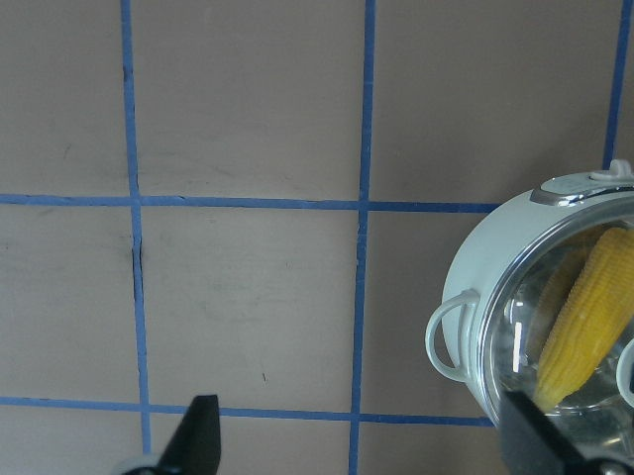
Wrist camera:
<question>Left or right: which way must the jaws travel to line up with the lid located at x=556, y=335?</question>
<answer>right</answer>
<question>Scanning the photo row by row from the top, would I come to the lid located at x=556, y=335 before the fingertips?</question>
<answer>yes</answer>
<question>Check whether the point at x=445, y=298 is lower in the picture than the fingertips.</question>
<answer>no</answer>
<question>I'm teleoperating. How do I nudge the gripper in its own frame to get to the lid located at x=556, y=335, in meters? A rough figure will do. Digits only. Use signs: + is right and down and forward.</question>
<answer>0.20, 0.06, 0.24</answer>
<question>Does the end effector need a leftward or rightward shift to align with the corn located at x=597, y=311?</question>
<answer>right</answer>
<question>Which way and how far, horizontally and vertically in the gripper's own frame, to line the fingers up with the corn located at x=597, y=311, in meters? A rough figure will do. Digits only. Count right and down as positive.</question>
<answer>0.22, 0.03</answer>
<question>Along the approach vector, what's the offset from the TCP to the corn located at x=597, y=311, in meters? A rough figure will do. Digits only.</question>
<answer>0.22</answer>
